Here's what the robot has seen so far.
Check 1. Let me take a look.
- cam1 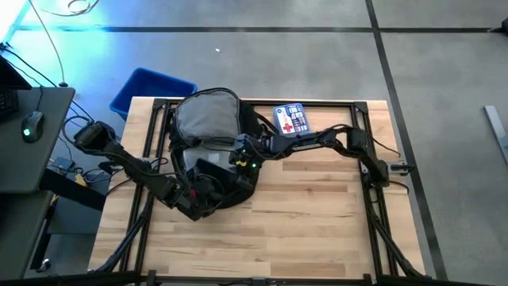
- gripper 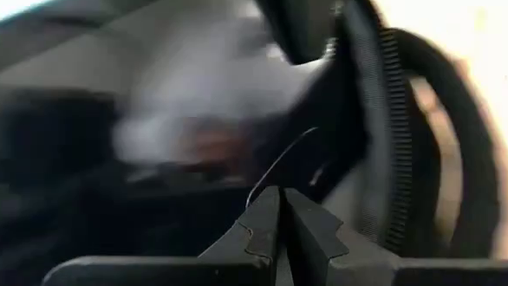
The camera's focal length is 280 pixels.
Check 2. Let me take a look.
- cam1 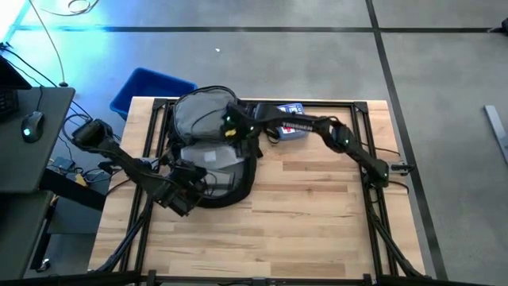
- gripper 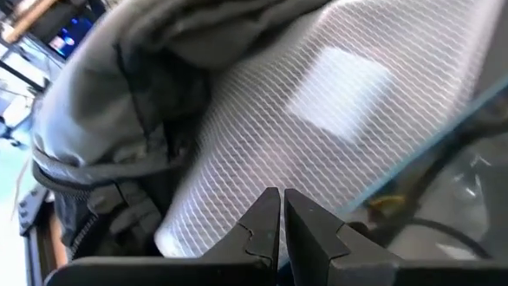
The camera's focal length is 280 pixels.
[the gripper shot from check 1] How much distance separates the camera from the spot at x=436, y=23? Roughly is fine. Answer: Roughly 8 inches
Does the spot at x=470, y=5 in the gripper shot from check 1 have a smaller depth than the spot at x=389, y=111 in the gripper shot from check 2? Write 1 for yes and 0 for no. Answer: 0
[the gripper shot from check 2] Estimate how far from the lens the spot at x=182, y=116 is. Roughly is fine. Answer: Roughly 7 inches
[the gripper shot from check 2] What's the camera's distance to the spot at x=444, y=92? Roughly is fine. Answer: Roughly 6 inches
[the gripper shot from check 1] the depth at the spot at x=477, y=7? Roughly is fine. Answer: Roughly 8 inches
